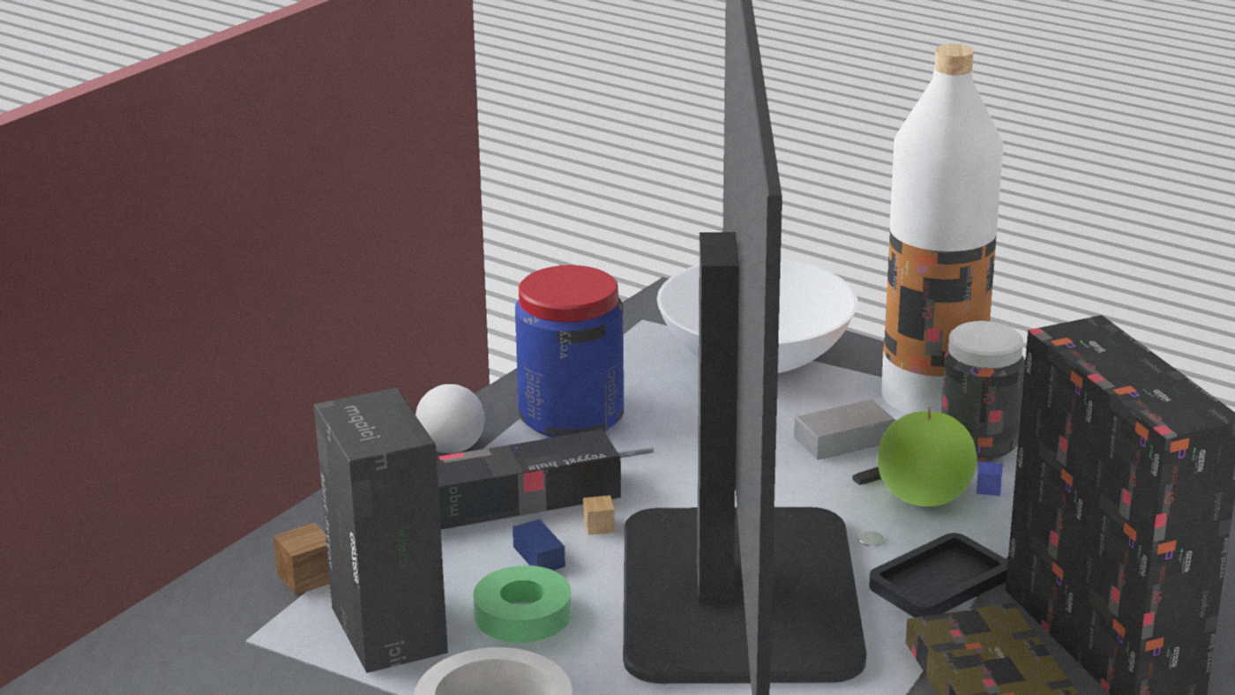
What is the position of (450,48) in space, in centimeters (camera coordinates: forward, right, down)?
(206.9, -16.3, -29.2)

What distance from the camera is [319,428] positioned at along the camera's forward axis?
4.823 ft

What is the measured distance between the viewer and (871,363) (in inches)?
74.31

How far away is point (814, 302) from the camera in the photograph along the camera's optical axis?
1.93 meters

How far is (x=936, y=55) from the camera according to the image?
169.2cm

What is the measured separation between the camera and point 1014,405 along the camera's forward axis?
67.37 inches

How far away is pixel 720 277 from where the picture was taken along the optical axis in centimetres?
141.3

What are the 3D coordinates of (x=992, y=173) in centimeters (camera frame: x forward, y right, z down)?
(170.8, 30.2, -14.0)

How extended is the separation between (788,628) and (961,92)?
469mm

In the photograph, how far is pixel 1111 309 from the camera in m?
3.69

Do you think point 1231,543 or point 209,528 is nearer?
point 1231,543

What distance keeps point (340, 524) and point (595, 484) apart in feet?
0.88

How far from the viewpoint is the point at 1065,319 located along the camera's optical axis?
3.65 m

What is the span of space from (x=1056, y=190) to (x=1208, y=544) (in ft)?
9.35

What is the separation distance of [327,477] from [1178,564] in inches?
22.69

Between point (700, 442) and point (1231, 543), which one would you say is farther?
point (1231, 543)

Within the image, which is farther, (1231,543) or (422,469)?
(1231,543)
